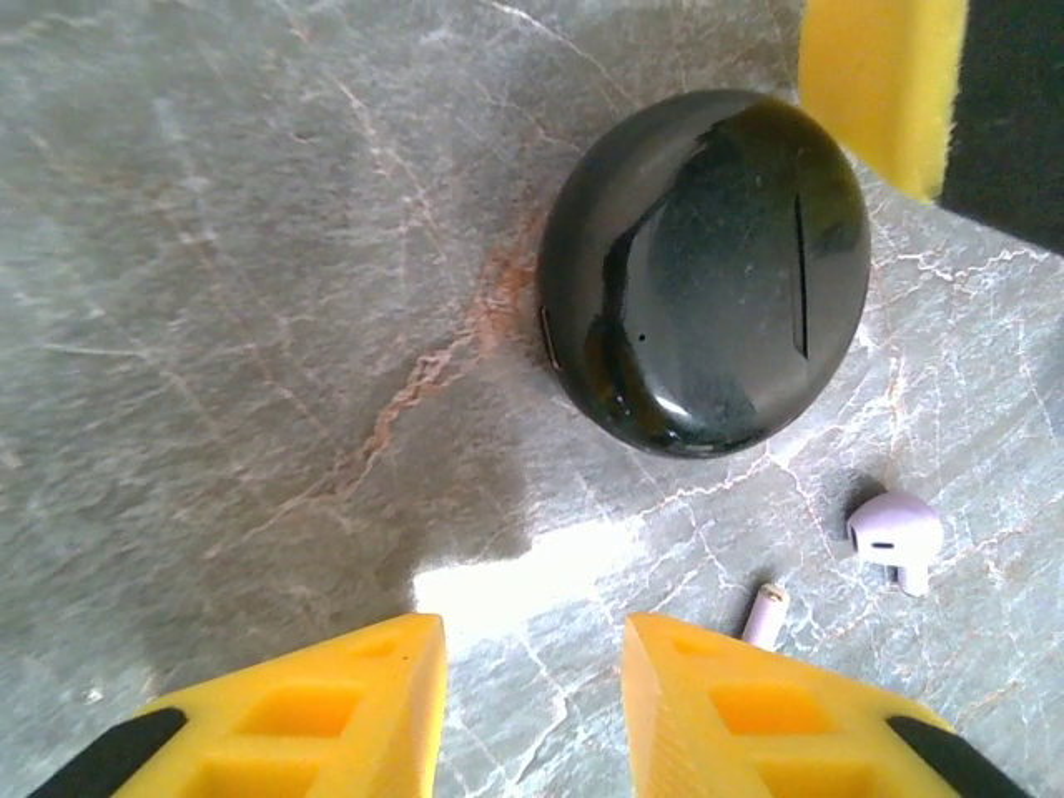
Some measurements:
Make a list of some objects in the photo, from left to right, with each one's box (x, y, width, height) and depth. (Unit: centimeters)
- yellow and black object: [32, 615, 994, 183], 6.4 cm
- black oval case: [539, 91, 330, 366], 8.2 cm
- yellow and black object: [800, 0, 264, 253], 6.5 cm
- lavender wireless earbud: [846, 490, 98, 105], 12.6 cm

